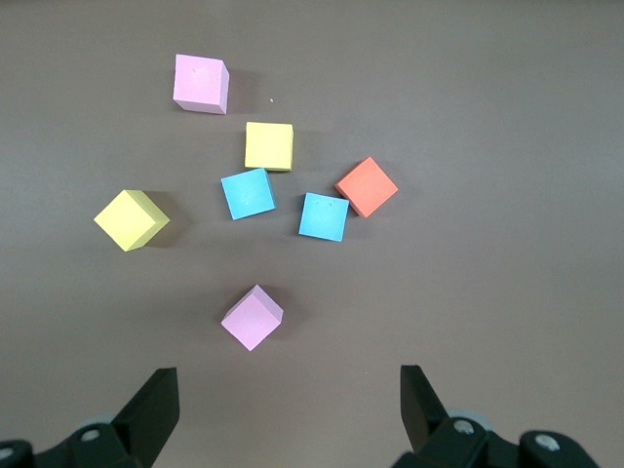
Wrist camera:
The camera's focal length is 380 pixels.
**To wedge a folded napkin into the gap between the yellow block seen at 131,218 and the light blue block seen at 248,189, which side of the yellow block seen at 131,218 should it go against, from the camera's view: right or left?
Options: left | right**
right

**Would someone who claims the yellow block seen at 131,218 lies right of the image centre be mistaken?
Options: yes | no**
yes

